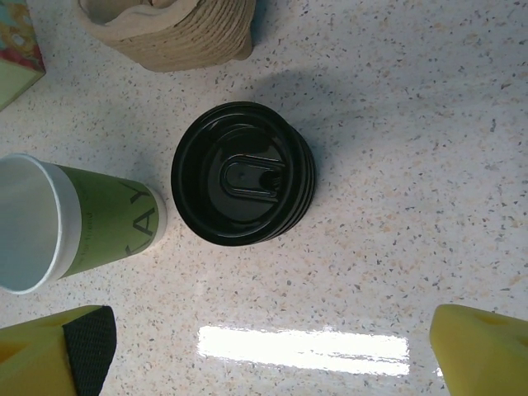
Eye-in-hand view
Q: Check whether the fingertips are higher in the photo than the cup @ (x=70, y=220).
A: no
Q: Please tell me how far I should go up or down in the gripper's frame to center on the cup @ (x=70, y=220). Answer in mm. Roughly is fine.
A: 22 mm down
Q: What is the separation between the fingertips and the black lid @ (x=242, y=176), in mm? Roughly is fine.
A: about 132 mm
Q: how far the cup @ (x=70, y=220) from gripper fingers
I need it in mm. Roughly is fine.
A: about 153 mm
